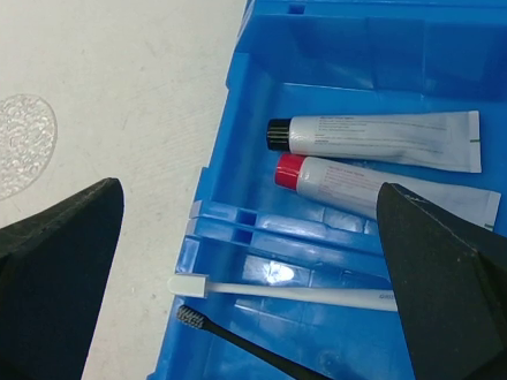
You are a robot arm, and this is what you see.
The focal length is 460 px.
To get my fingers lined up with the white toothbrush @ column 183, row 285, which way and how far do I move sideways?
Left by 4.6 cm

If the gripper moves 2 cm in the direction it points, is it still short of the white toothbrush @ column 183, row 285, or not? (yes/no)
Yes

